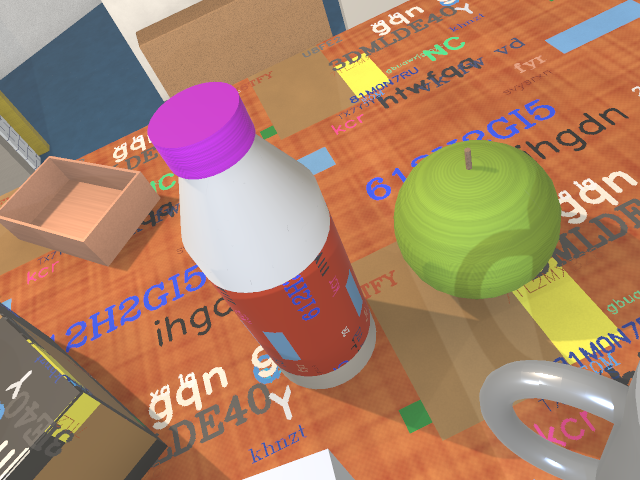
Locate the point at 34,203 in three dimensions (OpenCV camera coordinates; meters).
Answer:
(-0.214, -0.027, 0.396)

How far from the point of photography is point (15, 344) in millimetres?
231

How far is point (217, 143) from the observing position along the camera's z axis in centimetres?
15.2

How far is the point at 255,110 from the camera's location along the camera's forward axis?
1.342 feet

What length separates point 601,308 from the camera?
238mm

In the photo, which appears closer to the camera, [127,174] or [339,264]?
[339,264]

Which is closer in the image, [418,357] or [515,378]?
[515,378]

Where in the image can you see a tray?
(78, 208)

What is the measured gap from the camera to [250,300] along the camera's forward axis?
0.191 m

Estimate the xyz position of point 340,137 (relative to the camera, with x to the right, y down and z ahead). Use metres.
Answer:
(0.014, -0.070, 0.361)

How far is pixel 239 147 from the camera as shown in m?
0.158

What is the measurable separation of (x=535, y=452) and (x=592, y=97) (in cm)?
22.9

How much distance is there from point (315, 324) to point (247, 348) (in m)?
0.081

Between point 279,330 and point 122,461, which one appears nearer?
point 279,330

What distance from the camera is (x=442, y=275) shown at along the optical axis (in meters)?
0.226

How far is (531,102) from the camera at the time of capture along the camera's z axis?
33.0 centimetres

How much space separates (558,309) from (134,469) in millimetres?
208

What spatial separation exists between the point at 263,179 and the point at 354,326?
90 mm
